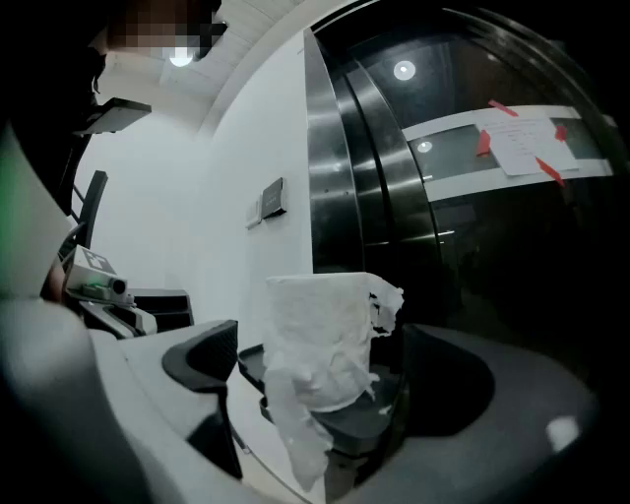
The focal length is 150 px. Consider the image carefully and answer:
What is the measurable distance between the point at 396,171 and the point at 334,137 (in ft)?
0.49

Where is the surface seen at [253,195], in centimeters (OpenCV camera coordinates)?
(-20.0, -17.7, 43.5)

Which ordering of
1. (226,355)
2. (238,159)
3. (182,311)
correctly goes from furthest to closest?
(182,311) > (238,159) > (226,355)

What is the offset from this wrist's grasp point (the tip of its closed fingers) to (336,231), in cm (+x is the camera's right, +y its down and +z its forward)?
(3.2, -7.8, 8.0)

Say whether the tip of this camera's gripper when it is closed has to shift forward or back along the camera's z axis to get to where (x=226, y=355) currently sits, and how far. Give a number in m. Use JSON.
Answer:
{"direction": "back", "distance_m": 0.032}

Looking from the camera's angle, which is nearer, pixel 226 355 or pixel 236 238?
pixel 226 355

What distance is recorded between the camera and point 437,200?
0.912ft

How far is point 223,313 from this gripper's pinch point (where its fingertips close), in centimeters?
55.2

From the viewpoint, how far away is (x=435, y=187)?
28.2 cm

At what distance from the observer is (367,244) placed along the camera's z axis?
0.17m

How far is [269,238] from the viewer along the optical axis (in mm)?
360

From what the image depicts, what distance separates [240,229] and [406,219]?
0.47 m

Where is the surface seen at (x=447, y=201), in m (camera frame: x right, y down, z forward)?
(0.297, -0.113, 0.263)

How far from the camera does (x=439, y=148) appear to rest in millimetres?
271

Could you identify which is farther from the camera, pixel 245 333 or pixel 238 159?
pixel 238 159

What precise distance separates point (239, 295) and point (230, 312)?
0.10 m

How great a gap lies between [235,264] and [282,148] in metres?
0.40

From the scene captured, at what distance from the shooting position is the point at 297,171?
31.9cm

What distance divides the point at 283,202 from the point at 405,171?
10.76 inches

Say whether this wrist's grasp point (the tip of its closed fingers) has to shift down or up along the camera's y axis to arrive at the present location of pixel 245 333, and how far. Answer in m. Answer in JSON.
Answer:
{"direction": "down", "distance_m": 0.196}

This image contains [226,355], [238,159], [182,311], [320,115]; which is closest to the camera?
[226,355]

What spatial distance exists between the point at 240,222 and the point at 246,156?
31.7 cm

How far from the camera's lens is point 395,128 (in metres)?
0.30

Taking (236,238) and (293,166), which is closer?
(293,166)

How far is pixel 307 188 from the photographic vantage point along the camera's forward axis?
11.43 inches

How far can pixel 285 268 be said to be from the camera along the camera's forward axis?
0.31 m

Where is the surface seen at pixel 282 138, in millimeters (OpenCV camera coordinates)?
(-108, -357, 397)
